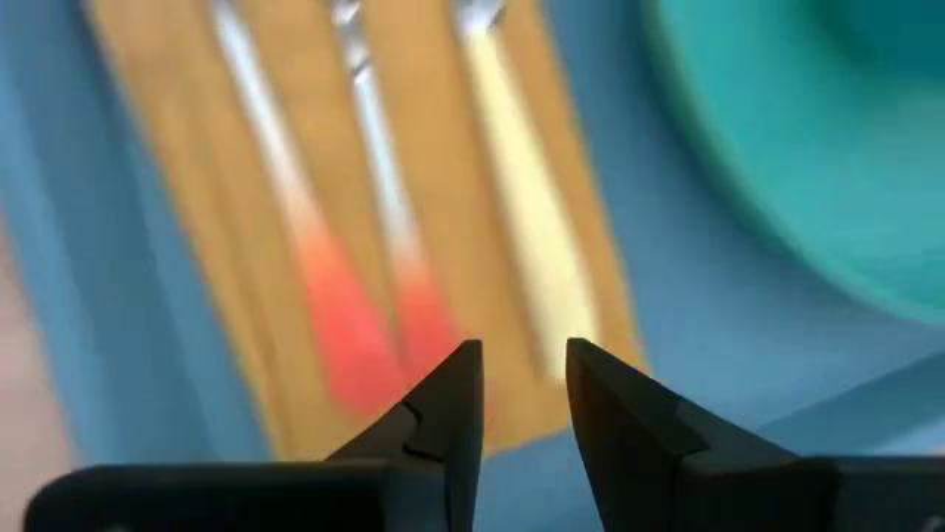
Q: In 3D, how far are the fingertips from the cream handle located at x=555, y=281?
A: 4.9 cm
